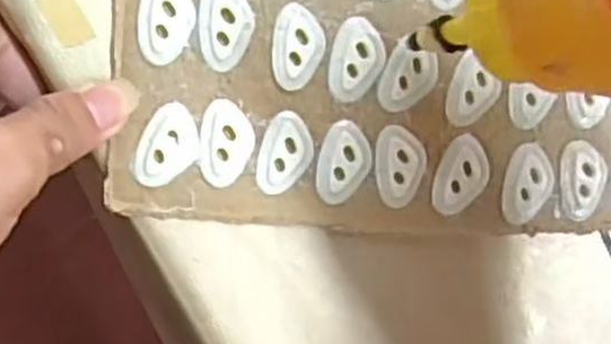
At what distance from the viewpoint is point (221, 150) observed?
0.878ft

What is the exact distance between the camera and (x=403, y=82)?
28.3cm

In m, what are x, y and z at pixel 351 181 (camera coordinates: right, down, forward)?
(0.014, 0.003, 0.281)

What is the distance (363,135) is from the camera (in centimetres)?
28.2

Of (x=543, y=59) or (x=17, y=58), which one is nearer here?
(x=543, y=59)

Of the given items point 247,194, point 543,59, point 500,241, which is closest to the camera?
point 543,59

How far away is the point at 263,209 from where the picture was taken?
276mm

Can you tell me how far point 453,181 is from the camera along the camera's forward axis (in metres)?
0.292

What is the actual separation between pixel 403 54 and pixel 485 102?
0.033 m

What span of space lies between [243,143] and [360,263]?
5.8 centimetres

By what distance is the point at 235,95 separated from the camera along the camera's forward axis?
0.269 metres

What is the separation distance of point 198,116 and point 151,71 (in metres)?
0.020

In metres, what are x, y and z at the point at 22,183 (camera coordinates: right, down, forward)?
(-0.071, 0.003, 0.209)

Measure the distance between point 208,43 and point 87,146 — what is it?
0.164 feet

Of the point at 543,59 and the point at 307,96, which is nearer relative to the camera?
the point at 543,59

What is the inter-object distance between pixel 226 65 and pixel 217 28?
0.46 inches

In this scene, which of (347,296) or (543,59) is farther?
(347,296)

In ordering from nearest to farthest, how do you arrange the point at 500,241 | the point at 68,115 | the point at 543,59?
the point at 543,59
the point at 68,115
the point at 500,241

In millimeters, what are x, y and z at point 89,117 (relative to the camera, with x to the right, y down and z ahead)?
(-63, -16, 247)

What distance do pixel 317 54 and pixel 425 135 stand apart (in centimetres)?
4.5

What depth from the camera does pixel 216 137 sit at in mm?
267

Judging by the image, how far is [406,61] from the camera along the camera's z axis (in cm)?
28.2

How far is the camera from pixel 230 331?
279 mm
